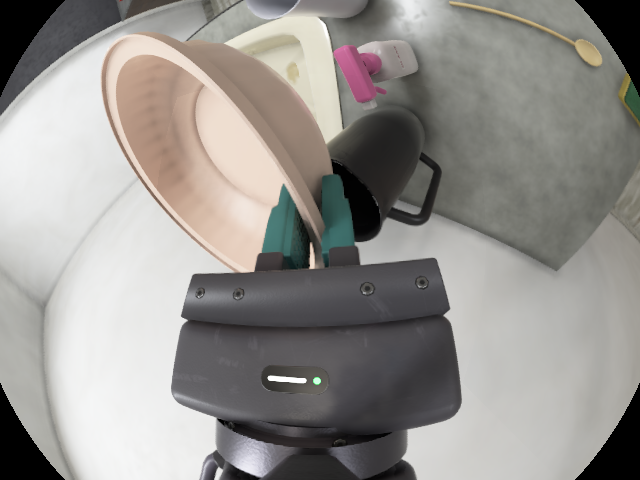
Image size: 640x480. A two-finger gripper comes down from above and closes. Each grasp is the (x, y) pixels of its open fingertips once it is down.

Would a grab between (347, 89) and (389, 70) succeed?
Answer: Yes

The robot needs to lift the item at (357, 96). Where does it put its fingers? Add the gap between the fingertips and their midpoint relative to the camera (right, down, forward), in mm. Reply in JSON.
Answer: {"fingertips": [[334, 59], [393, 81]], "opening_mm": 82, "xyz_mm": [51, -206, 192]}

